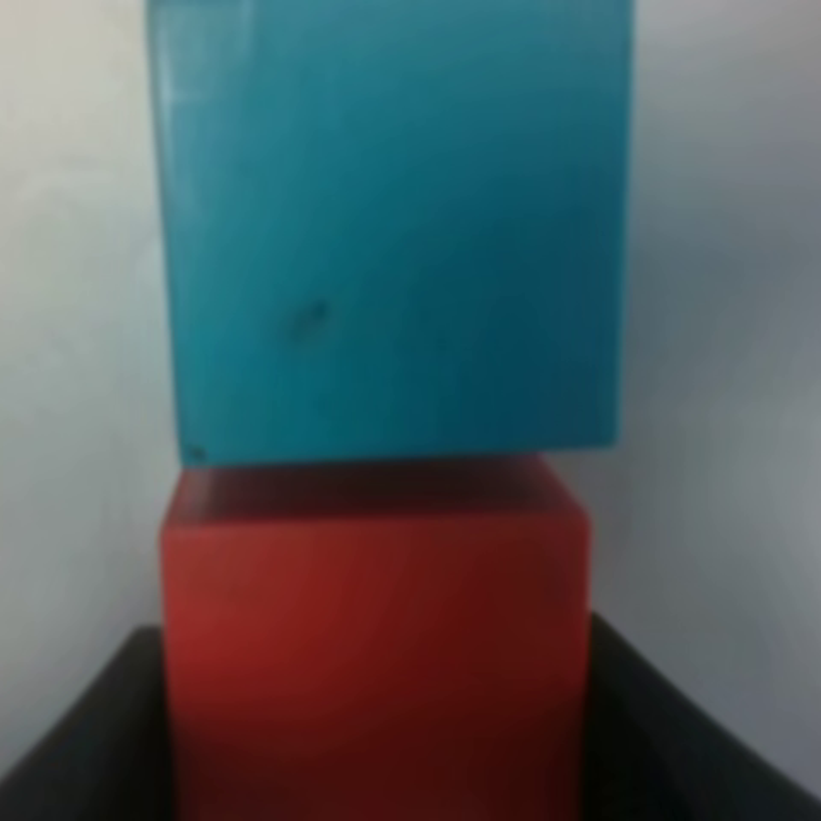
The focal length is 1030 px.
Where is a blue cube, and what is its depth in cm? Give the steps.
Location: (392, 175)
Opposite edges: (166, 232), (623, 232)
Span in the image = 623 − 166 = 457 px
True span ≈ 3.8 cm
Distance from the camera = focal length × true span ÷ span in the image = 1030 × 3.8 ÷ 457 = 8.6 cm
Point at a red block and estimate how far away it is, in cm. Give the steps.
Location: (377, 623)
Opposite edges: (166, 639), (585, 639)
Span in the image = 585 − 166 = 419 px
True span ≈ 3.9 cm
Distance from the camera = focal length × true span ÷ span in the image = 1030 × 3.9 ÷ 419 = 9.6 cm
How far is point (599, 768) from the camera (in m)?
0.097
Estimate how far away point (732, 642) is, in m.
0.149
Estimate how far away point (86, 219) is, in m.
0.126
